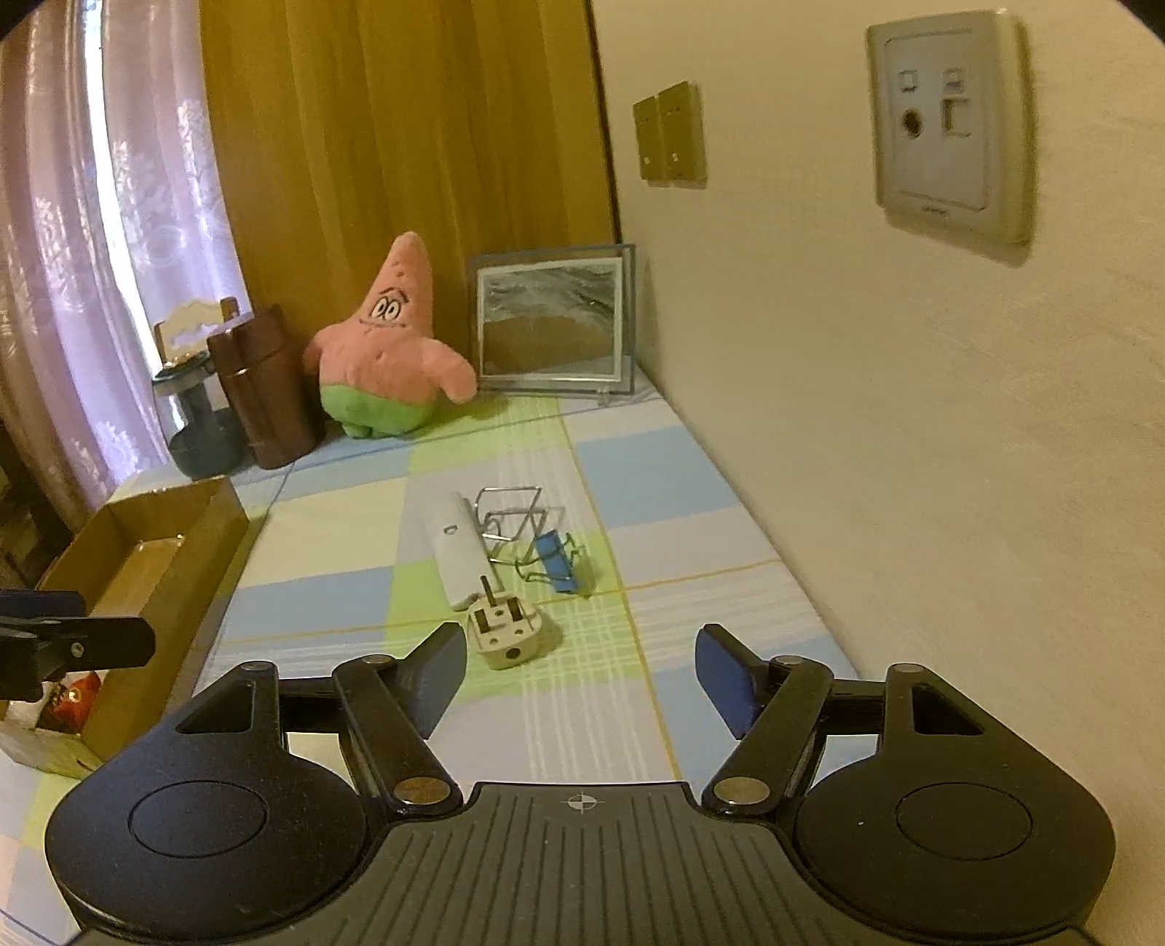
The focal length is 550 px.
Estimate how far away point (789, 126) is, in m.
0.23
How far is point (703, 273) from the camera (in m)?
0.42
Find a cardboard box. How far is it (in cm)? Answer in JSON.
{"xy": [155, 557], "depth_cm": 48.4}
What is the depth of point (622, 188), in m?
0.59
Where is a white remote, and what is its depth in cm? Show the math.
Position in the image: (451, 527)
Endpoints: (436, 556), (480, 539)
Apparent size = sqrt((480 - 436)^2 + (556 - 539)^2) = 47 px
Actual size: about 3.8 cm
Depth = focal length * actual size / apparent size = 550 * 3.8 / 47 = 44.5 cm
